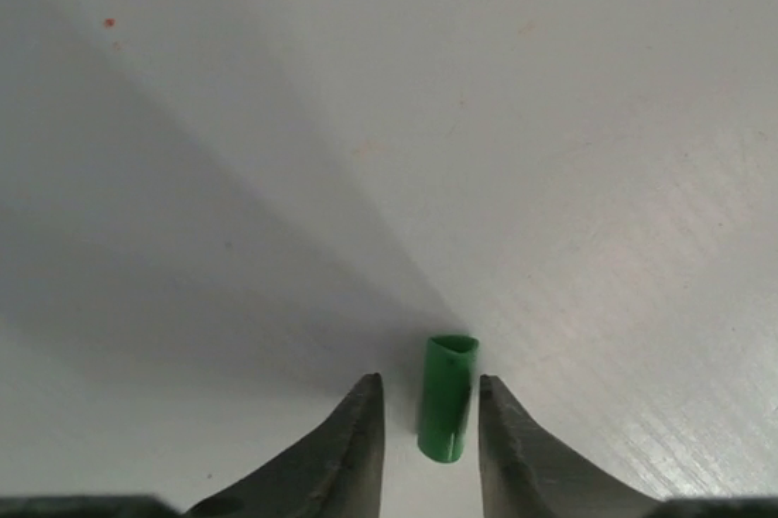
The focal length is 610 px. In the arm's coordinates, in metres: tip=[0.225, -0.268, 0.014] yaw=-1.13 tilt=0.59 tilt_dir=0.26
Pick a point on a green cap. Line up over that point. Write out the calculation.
Green cap: at (449, 369)
Where the gripper would land: (431, 386)
Error right in the image ~ 0.004 m
Error up in the image ~ 0.005 m
Image right, in the arm's axes = (cos(yaw), sin(yaw)) = (cos(-1.13), sin(-1.13)) = (0.427, -0.904)
Image up, in the arm's axes = (-sin(yaw), cos(yaw)) = (0.904, 0.427)
Move = error right * image right + error up * image up = 0.004 * (0.427, -0.904) + 0.005 * (0.904, 0.427) = (0.006, -0.001) m
Goal = tip + move = (0.225, -0.268) + (0.006, -0.001) = (0.231, -0.269) m
Distance to move = sqrt(0.006**2 + (-0.001)**2) = 0.006 m
Lined up before moving (within 0.02 m)? 0.006 < 0.02, so yes
